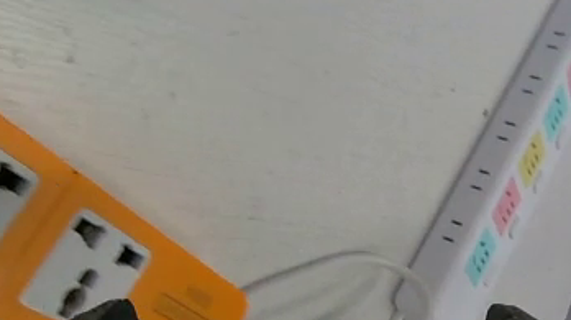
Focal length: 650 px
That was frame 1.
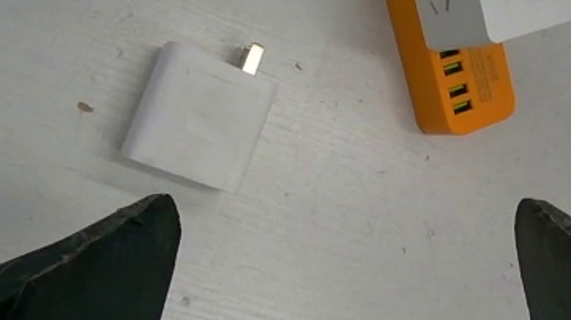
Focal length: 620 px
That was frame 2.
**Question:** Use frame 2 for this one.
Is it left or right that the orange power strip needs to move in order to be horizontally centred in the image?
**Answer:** left

